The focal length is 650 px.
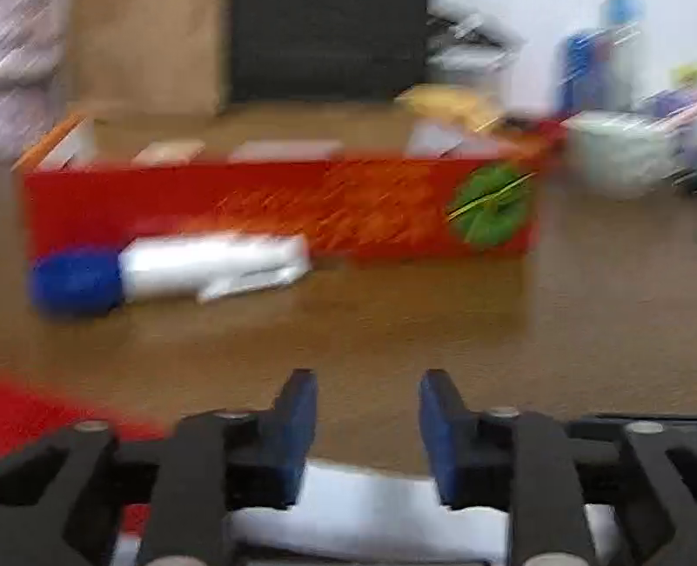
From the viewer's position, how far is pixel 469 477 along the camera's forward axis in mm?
101

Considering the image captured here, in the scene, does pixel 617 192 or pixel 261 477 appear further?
pixel 617 192

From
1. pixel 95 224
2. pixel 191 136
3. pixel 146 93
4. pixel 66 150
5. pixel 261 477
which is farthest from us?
pixel 146 93

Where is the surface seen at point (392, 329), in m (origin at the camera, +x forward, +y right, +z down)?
(0.327, 0.022, 0.024)

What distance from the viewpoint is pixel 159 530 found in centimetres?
7.1

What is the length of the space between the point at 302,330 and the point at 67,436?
23.2 centimetres

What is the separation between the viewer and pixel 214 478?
3.36 inches

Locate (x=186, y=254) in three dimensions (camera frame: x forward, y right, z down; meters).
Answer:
(0.344, -0.087, -0.015)

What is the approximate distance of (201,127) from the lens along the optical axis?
22.03 inches

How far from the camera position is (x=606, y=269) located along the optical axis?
0.418 meters

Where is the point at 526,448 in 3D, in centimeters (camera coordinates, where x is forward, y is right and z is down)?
(9.4, 2.7, 2.5)

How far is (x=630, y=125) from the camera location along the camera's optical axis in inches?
25.97

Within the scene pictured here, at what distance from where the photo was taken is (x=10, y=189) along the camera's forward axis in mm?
569

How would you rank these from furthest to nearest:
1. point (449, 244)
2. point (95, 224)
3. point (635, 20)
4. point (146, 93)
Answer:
point (635, 20)
point (146, 93)
point (449, 244)
point (95, 224)

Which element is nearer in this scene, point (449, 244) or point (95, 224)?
point (95, 224)

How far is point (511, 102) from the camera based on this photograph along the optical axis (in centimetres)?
94.1

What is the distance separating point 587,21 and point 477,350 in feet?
2.642

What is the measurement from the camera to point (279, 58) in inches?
29.19

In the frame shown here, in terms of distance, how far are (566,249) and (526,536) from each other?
409 mm

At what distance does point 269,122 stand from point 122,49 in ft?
1.000

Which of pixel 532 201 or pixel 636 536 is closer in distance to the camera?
pixel 636 536

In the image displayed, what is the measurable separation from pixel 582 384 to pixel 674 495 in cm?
21.4

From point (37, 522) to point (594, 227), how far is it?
1.673 feet
